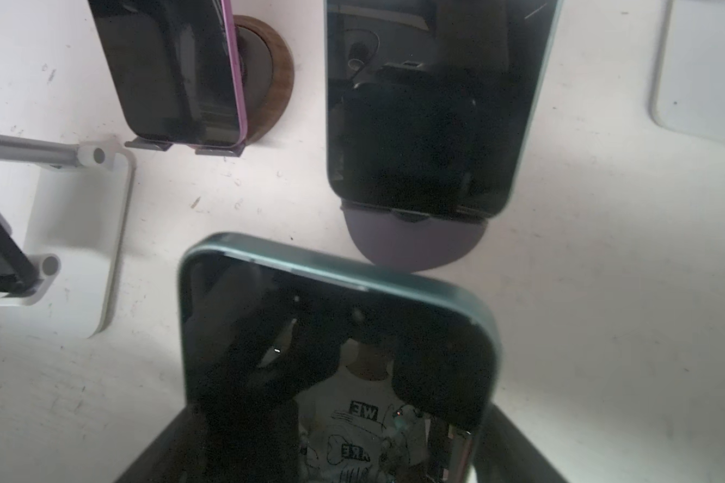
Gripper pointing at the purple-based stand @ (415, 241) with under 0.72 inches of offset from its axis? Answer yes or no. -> No.
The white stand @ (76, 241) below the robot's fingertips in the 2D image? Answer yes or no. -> No.
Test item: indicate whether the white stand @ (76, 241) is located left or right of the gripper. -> Left.
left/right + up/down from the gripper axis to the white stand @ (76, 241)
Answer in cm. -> Left by 16.9 centimetres, down by 3.1 centimetres.
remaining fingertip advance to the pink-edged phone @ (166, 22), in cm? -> 13.1 centimetres.
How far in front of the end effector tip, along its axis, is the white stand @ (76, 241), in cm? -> 13.7 centimetres.
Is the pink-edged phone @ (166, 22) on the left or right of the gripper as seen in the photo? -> Left.
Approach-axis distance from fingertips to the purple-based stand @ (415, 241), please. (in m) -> 0.118 metres.
